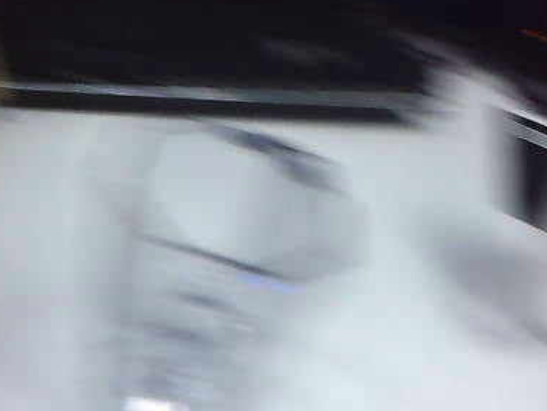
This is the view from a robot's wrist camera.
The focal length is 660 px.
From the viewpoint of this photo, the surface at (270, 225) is 38.5 cm away.
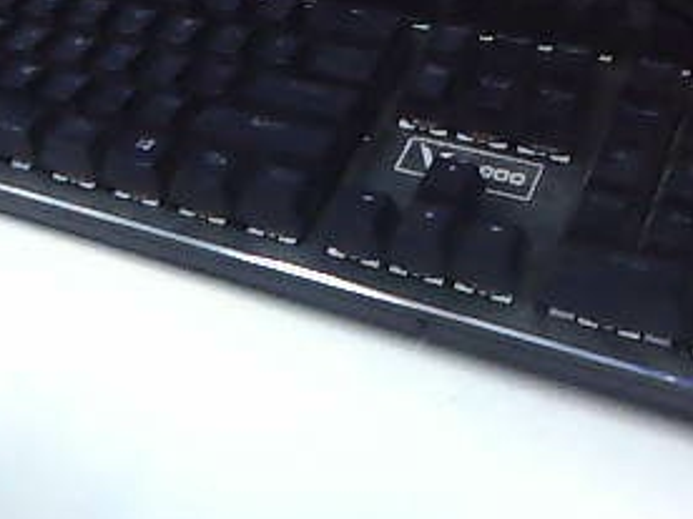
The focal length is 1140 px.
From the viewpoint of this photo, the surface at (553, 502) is 30.7 cm away.
